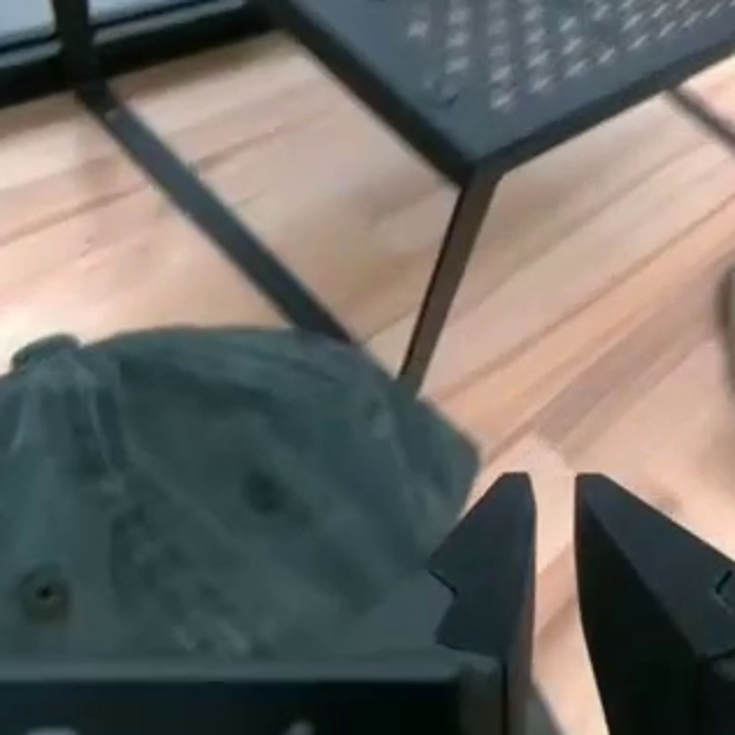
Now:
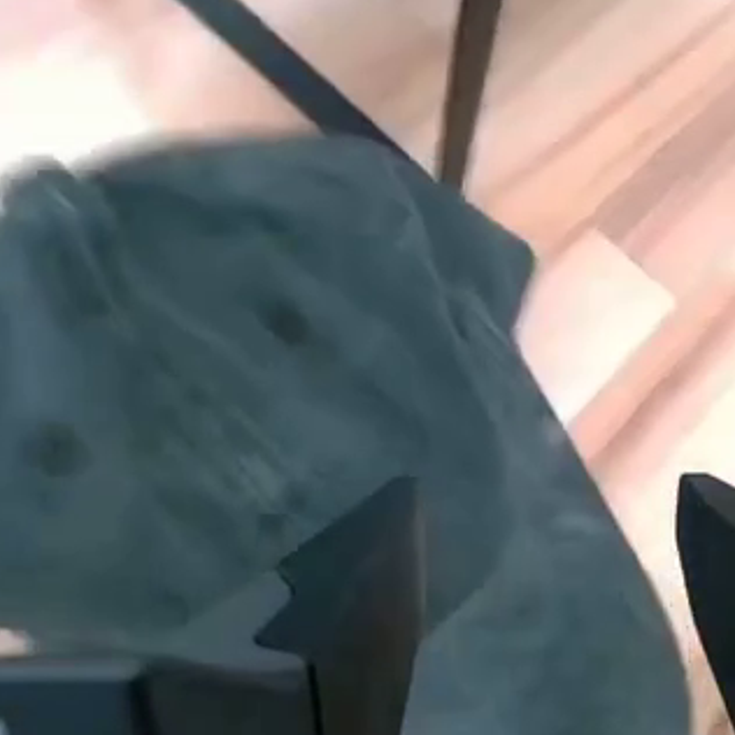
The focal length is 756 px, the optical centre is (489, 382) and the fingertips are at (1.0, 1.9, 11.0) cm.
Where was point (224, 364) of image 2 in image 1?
[204, 529]
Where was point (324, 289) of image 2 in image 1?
[304, 469]
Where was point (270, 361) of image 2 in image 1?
[244, 531]
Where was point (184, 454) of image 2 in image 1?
[159, 611]
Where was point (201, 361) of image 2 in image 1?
[182, 526]
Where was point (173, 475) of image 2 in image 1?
[147, 629]
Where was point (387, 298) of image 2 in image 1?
[359, 482]
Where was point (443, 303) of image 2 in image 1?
[408, 490]
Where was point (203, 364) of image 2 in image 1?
[184, 528]
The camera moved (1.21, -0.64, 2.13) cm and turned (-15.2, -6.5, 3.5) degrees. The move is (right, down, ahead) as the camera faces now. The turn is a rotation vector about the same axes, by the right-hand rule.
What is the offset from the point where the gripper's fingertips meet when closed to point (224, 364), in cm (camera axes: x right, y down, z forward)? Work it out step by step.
In image 1: (204, 529)
Lens distortion: small
Without the rotation = (204, 529) rotated by (15.2, 6.5, -3.5) degrees = (306, 339)
Disparity in x = 306 - 224 = 82 px
Pixels from centre = 306 - 489 = -183 px
Depth = (focal length × move right - pixels from centre × move ahead) / disparity = (756 × 1.21 - (-183) × 2.13) / 82 = (914.76 - (-389.79)) / 82 = 1304.55 / 82 = 15.9 cm
Right of the camera = (x - centre x) × depth / focal length = (224 - 489) × 15.9 / 756 = -5.6 cm
Down from the camera = (y - centre y) × depth / focal length = (364 - 382) × 15.9 / 756 = -0.4 cm
Offset = (right, down, depth) - fingertips = (-5.6, -0.4, 15.9) - (1.0, 1.9, 11.0) = (-6.6, -2.3, 4.9) cm
Between the fingers? no
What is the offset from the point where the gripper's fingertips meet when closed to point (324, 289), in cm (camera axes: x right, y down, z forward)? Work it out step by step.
In image 1: (304, 469)
Lens distortion: small
Without the rotation = (304, 469) rotated by (15.2, 6.5, -3.5) degrees = (392, 276)
Disparity in x = 392 - 324 = 68 px
Pixels from centre = 392 - 489 = -97 px
Depth = (focal length × move right - pixels from centre × move ahead) / disparity = (756 × 1.21 - (-97) × 2.13) / 68 = (914.76 - (-206.61)) / 68 = 1121.37 / 68 = 16.5 cm
Right of the camera = (x - centre x) × depth / focal length = (324 - 489) × 16.5 / 756 = -3.6 cm
Down from the camera = (y - centre y) × depth / focal length = (289 - 382) × 16.5 / 756 = -2.0 cm
Offset = (right, down, depth) - fingertips = (-3.6, -2.0, 16.5) - (1.0, 1.9, 11.0) = (-4.6, -3.9, 5.5) cm
Between the fingers? no
